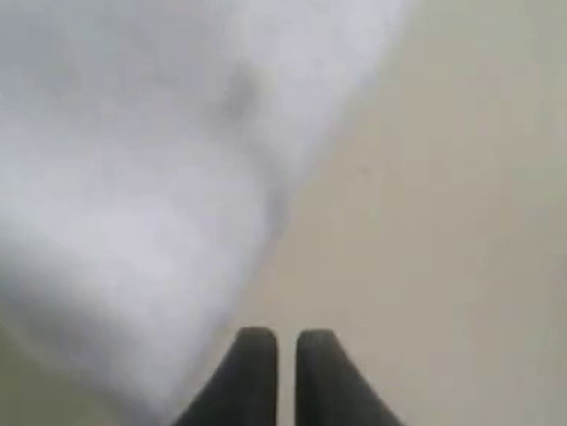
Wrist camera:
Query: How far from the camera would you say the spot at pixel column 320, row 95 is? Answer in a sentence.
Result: It's roughly 18.3 centimetres from the lens.
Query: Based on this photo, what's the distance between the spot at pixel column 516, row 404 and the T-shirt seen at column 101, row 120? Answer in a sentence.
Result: That's roughly 13.9 centimetres.
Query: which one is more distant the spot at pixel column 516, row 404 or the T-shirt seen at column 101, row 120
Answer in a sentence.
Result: That would be the spot at pixel column 516, row 404.
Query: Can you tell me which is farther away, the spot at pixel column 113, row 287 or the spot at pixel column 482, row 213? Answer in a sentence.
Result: The spot at pixel column 482, row 213 is farther.
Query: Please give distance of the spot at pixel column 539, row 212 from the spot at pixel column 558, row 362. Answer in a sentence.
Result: That's roughly 4.6 centimetres.
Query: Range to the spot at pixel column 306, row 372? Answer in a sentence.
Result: The depth is 10.1 centimetres.
